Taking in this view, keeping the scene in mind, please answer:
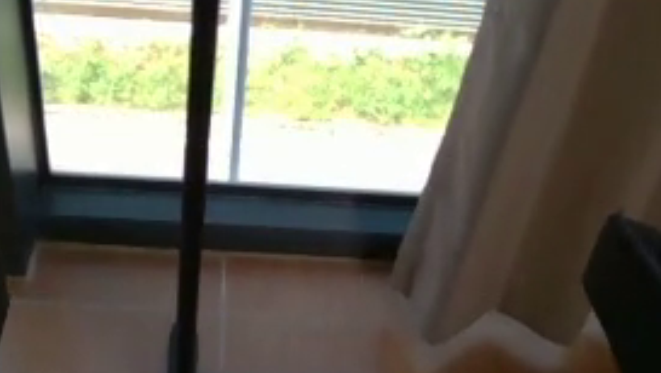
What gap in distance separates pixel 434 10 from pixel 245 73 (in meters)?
0.277

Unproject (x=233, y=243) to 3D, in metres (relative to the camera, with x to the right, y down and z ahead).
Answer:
(-0.157, 0.090, 1.244)

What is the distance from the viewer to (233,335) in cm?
111.8

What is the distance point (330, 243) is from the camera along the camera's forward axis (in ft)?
4.104

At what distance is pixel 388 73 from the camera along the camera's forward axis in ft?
3.883

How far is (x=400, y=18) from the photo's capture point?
3.791 ft

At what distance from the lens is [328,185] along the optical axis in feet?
4.090

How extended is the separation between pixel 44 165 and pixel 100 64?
183mm

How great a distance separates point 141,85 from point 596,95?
0.614m

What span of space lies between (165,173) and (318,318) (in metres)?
0.326

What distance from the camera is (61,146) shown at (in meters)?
1.173

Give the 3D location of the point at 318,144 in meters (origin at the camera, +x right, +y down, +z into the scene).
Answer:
(-0.023, -0.061, 1.208)

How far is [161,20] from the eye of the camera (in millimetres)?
1127

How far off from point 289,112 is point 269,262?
23.9 centimetres

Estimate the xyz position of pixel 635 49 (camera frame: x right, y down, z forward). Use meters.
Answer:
(0.319, -0.142, 0.904)

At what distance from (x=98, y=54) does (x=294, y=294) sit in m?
0.456

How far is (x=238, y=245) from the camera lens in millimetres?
1249

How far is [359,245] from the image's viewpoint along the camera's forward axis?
1.261m
